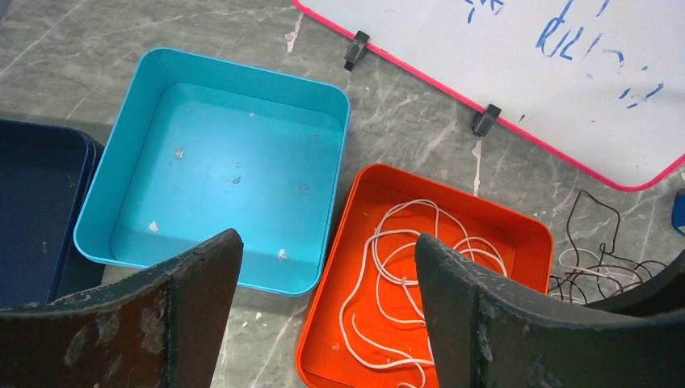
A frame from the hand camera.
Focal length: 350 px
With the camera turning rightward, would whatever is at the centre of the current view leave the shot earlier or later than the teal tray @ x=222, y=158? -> later
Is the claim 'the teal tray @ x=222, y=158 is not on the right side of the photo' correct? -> yes
